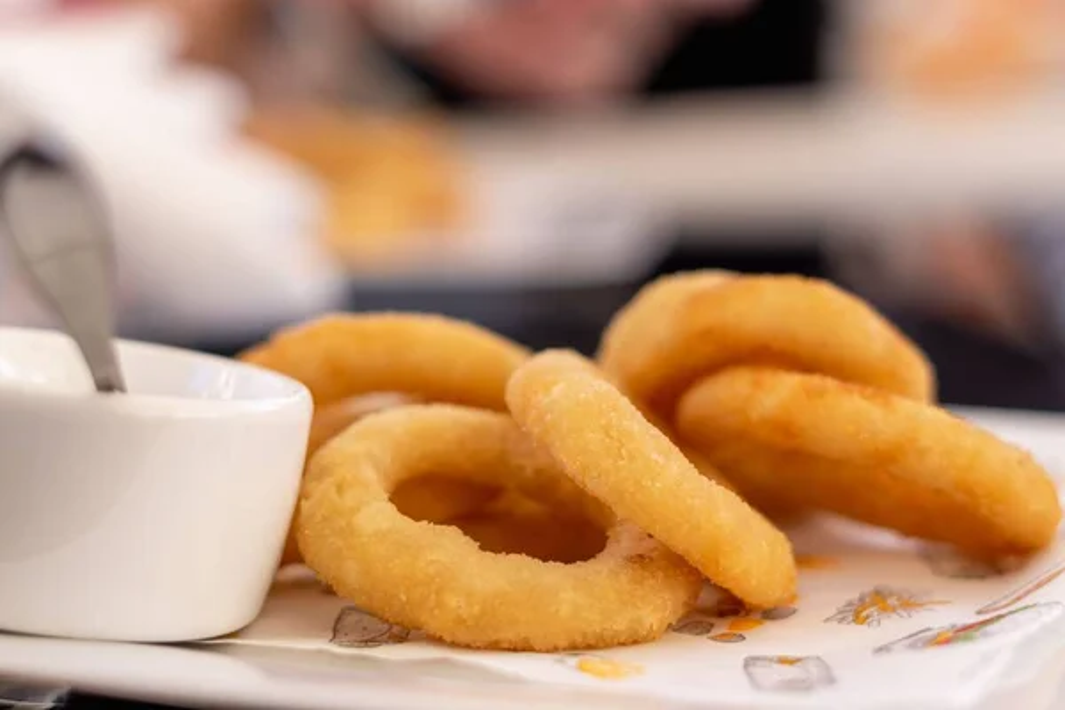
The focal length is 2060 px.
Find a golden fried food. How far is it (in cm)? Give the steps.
Location: (457, 561)
Endpoints: (307, 476), (673, 618)
Span in pixels = √((673 − 307)² + (618 − 476)²) = 393 px
Real span ≈ 7.0 cm
Distance from the camera = focal length × real span ÷ span in pixels = 2060 × 7.0 ÷ 393 = 36.7 cm
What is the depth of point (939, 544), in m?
0.427
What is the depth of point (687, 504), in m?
0.361
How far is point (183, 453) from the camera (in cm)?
35.1
